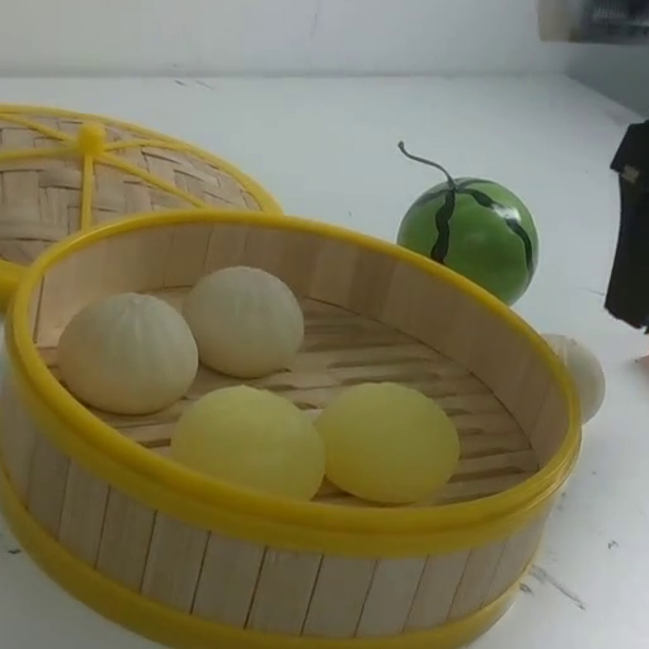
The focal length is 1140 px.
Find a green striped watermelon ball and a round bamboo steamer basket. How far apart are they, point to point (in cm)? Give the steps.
Green striped watermelon ball: pixel (465, 224), depth ≈ 58.6 cm
Round bamboo steamer basket: pixel (324, 586), depth ≈ 36.7 cm
Difference across the image ≈ 16.4 cm
Depth difference = 58.6 - 36.7 = 21.9 cm
Straight-line distance = √(difference across the image² + depth difference²) = √(16.4² + 21.9²) = 27.4 cm
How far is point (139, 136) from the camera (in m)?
0.672
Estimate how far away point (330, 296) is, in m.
0.546
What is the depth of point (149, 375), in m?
0.421
